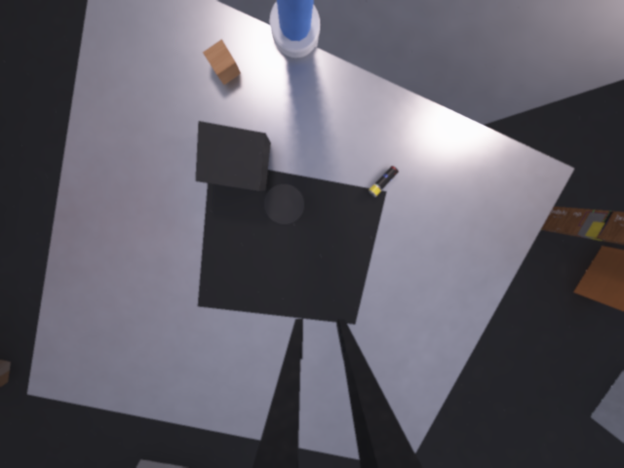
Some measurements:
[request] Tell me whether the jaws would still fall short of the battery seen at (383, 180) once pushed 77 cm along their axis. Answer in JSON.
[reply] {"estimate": false}
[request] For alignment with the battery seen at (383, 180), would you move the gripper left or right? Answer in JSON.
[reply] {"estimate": "right"}
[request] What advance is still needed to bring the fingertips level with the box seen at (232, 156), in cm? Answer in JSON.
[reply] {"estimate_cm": 28.8}
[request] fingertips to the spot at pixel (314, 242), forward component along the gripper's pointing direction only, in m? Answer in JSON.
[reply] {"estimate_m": 0.365}
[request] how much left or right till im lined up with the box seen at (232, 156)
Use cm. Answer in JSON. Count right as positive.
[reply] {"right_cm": -13.0}
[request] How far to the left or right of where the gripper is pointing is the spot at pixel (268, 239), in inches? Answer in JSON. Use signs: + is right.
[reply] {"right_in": -3.6}
